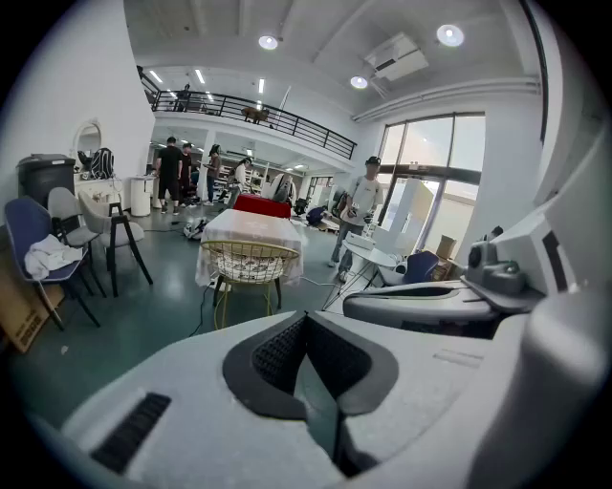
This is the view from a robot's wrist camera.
Depth estimate for pixel <249, 308>, please. Tell me briefly.
107 centimetres, roughly.
What distance is pixel <335, 133> from the camera at? Answer in a sentence.
Its depth is about 461 centimetres.
how far is it pixel <177, 232> to pixel <335, 133>
Tell me briefly.
Straight line: 572 centimetres.
I need to know: is pixel <273, 129> over 170 centimetres from the camera? Write 1 for yes and 0 for no.
1
